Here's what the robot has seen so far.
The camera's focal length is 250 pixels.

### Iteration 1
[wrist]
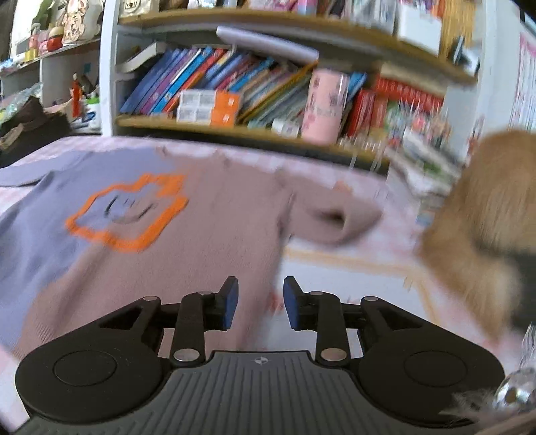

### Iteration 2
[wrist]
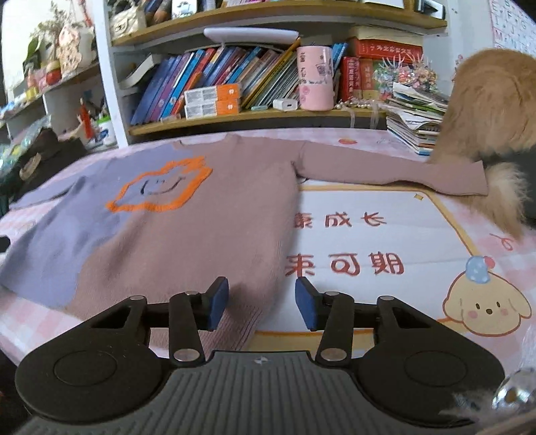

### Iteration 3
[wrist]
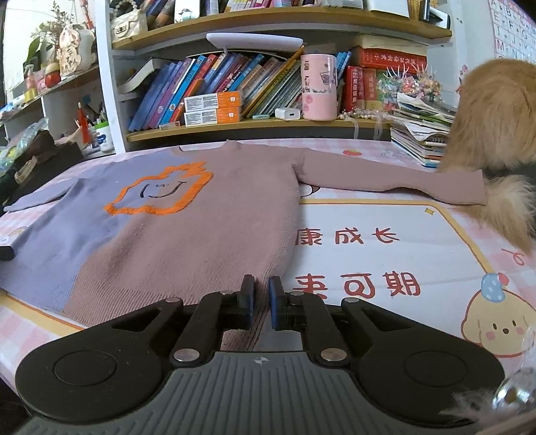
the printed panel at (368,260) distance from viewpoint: 19 centimetres
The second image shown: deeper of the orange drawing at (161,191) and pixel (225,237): the orange drawing at (161,191)
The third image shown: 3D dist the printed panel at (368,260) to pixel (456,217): 16 centimetres
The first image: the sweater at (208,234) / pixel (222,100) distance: 38 centimetres
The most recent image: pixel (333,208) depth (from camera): 27 centimetres
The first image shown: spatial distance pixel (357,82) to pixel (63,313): 65 centimetres
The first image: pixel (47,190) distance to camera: 29 centimetres
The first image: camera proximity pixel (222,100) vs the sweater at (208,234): the sweater at (208,234)
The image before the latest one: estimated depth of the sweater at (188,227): 24 centimetres
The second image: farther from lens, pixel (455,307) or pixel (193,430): pixel (455,307)
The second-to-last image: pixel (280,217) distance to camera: 24 centimetres
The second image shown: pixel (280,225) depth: 23 centimetres
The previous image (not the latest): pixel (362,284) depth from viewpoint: 17 centimetres
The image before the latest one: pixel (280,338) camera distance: 14 centimetres
